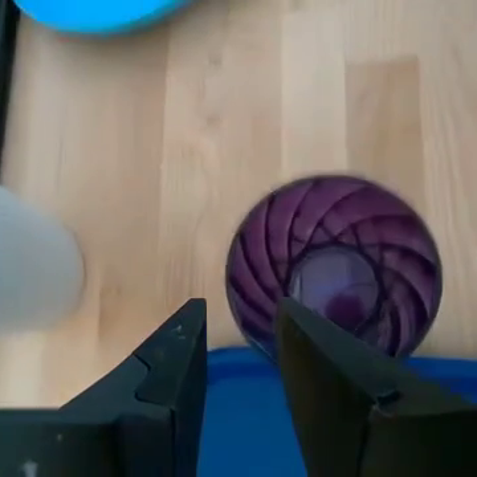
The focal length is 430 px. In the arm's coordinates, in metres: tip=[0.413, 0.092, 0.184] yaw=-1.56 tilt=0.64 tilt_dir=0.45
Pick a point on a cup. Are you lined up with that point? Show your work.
Cup: pixel (333, 281)
Spot straight below the gripper: (309, 330)
Offset right in the image ≈ 0.020 m
Offset up in the image ≈ 0.017 m
Image right, in the arm's axes = (cos(yaw), sin(yaw)) = (cos(-1.56), sin(-1.56)) = (0.011, -1.000)
Image up, in the arm's axes = (-sin(yaw), cos(yaw)) = (1.000, 0.011)
Move = offset right * image right + offset up * image up = 0.020 * (0.011, -1.000) + 0.017 * (1.000, 0.011) = (0.017, -0.020) m
Goal = tip + move = (0.413, 0.092) + (0.017, -0.020) = (0.430, 0.072) m
Length of the move = sqrt(0.017^2 + (-0.020)^2) = 0.026 m
Lined up (within 0.02 m)? 0.026 >= 0.02, so no
